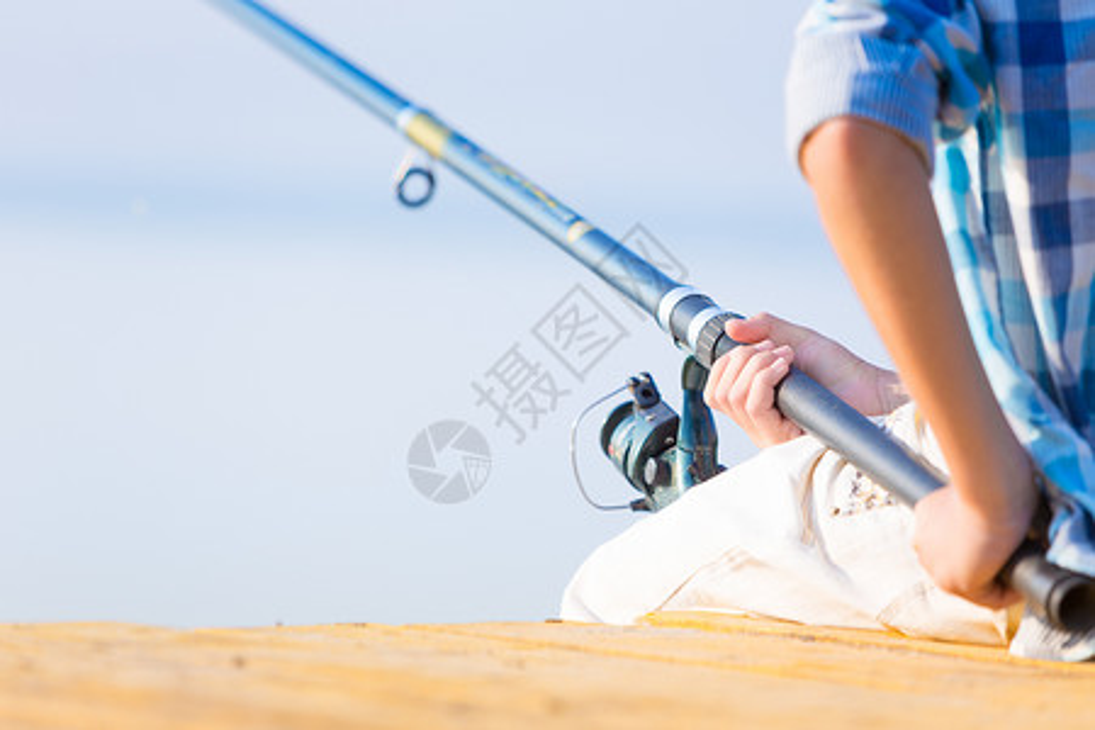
What width must the gripper clear to close on the fishing reel at 660,439? Report lengths in metres. No need to be exact.
0.1

Depth of the fishing reel at 660,439 from the viewer? Report lengths in metres. No need to be exact.
1.4

